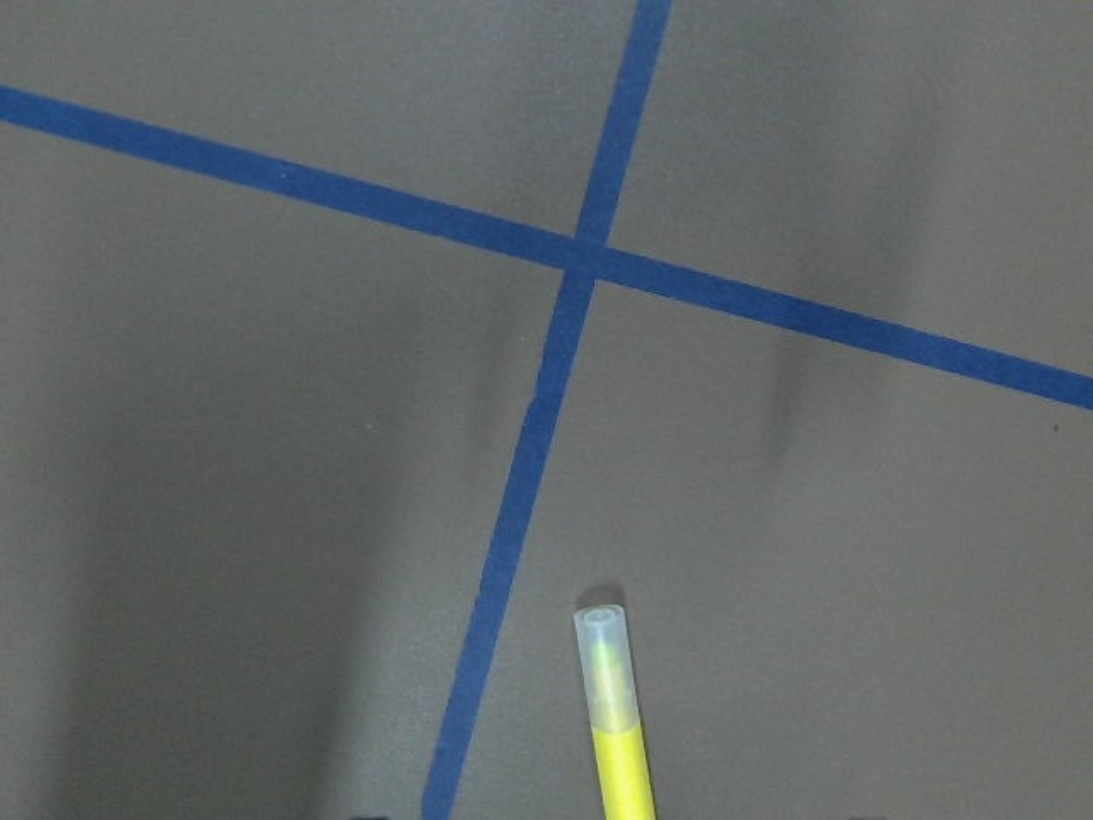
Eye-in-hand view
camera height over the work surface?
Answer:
24.5 centimetres.
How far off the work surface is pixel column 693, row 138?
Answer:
0.0 centimetres.
